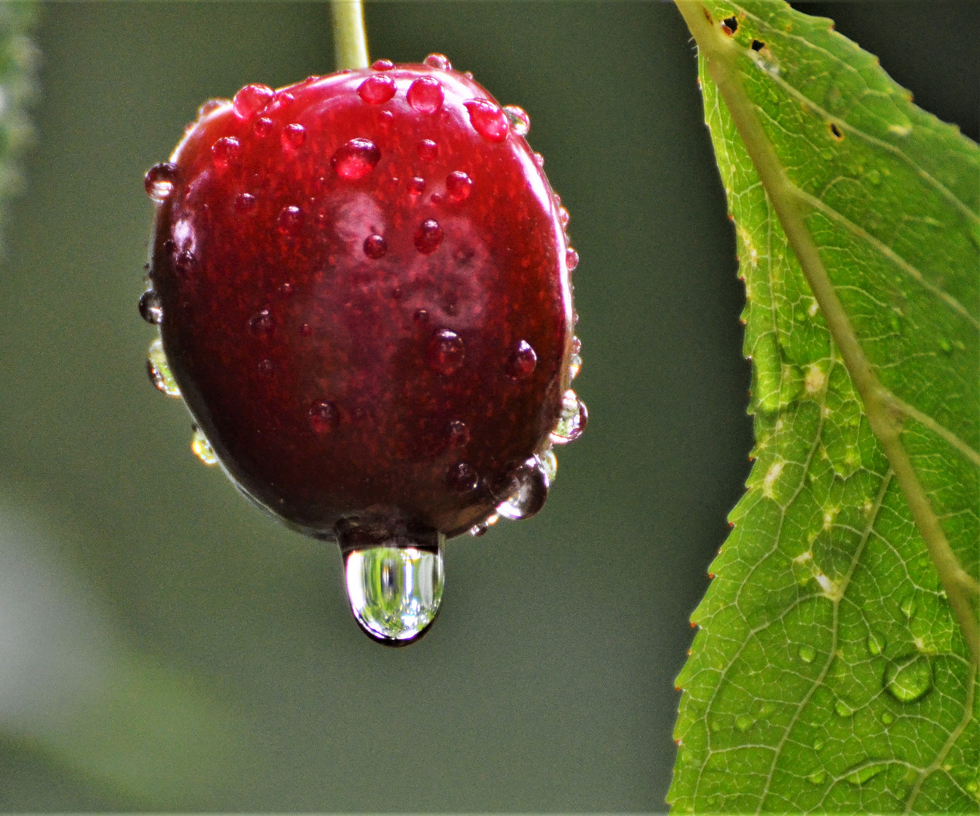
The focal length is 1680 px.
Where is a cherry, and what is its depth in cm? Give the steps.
Location: (372, 314)
Edges: (313, 79), (431, 618)
Apparent size = sqrt((431 - 313)**2 + (618 - 79)**2) = 552 px
Real size ~ 2.7 cm
Depth = focal length * real size / apparent size = 1680 * 2.7 / 552 = 8.2 cm
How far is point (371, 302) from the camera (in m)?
0.08
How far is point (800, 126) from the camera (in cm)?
8.6
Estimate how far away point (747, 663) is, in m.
0.09
